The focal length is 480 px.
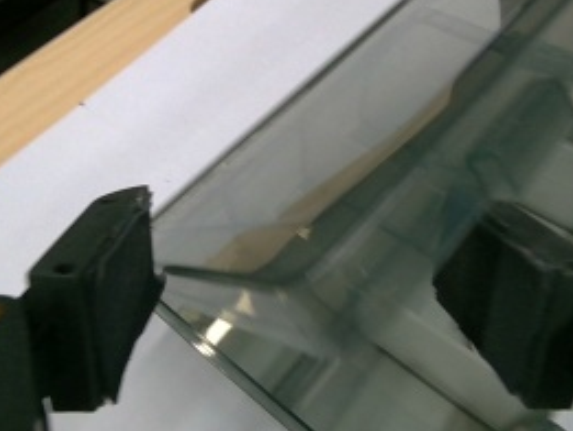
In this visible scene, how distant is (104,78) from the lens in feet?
1.057

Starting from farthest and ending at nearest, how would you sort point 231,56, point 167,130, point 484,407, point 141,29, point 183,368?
point 141,29
point 231,56
point 167,130
point 183,368
point 484,407

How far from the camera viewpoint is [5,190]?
0.794 feet

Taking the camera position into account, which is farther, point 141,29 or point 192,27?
point 141,29

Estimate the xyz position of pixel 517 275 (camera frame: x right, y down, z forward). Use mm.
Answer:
(36, 10, 77)

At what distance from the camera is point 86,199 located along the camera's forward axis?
0.237 metres

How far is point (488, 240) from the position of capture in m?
0.084

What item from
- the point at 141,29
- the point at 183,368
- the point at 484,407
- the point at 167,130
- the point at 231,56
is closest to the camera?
the point at 484,407

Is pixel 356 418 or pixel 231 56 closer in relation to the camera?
pixel 356 418

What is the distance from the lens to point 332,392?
0.586ft

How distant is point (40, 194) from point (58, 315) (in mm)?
198

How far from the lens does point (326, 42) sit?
0.298m

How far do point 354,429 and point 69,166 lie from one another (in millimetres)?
192

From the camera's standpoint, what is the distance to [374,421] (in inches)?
6.81

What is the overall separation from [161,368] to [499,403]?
0.123m

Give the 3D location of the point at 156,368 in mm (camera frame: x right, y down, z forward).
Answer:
(-52, 61, 187)

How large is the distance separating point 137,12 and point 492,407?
353mm

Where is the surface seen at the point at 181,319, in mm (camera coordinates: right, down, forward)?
(-36, 35, 157)

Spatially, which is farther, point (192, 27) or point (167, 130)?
point (192, 27)

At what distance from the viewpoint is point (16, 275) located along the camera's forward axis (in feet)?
0.699

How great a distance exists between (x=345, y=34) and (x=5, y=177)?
21.7 centimetres

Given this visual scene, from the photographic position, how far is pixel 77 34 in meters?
0.351

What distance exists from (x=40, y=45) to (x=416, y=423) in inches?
61.00
